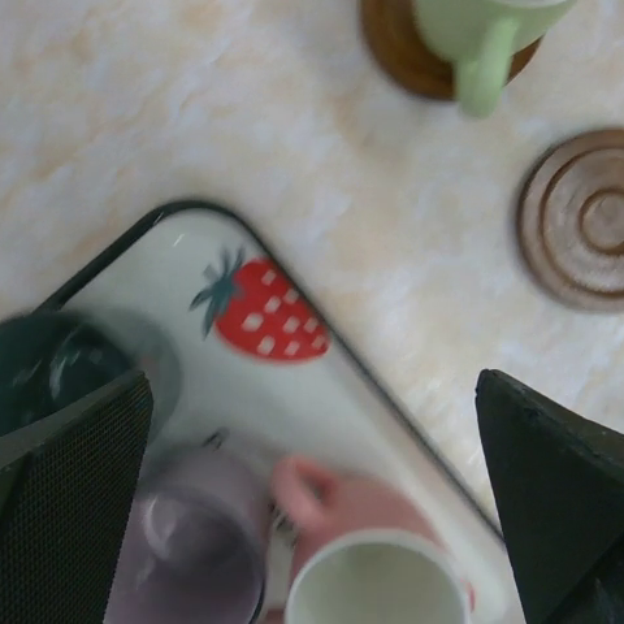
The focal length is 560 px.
1. Give the along-axis distance from the fingertip plane to the mauve cup near (x=191, y=566). In centimetres, please. Just the number.
2.0
2. Give the along-axis distance from the fingertip plane to the light green cup near (x=475, y=31). In centimetres, please. Just the number.
18.1
3. Give the along-axis distance from the fingertip plane to the dark brown coaster near (x=612, y=208). In centimetres, please. Just the number.
18.0
4. Q: lateral offset of the dark brown coaster near (x=612, y=208) from the end effector's fingertips. In centimetres, please. Just the number. Count right as positive.
17.8
